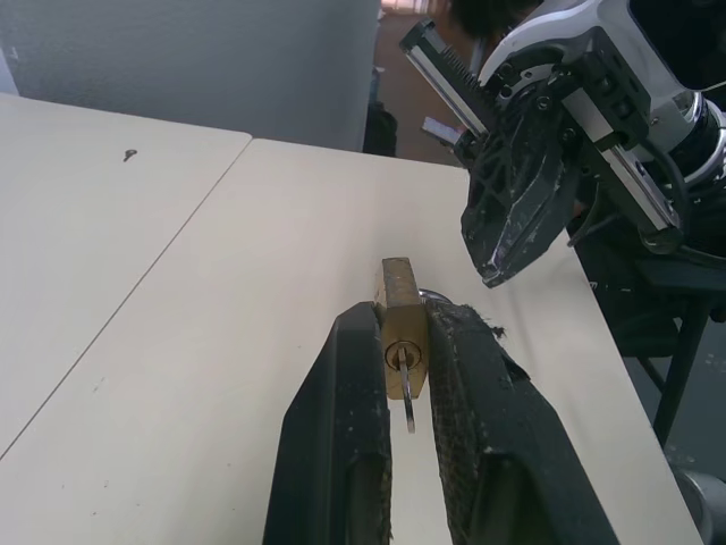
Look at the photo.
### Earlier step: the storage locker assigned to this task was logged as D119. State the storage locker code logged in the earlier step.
Locker D119

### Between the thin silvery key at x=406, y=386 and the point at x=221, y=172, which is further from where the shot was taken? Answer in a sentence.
It's the point at x=221, y=172.

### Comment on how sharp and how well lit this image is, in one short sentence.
The tabletop is brightly lit and mostly clear, while the far background is darker and less distinct.

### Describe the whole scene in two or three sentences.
A dark two-fingered gripper holds a brass-coloured padlock with a key sticking out of it above a pale tabletop. Another robot arm with a dark gripper reaches in from the upper right. A grey surface stands behind the table, and a small dark object lies on the tabletop at the upper left.

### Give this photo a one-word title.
Padlock

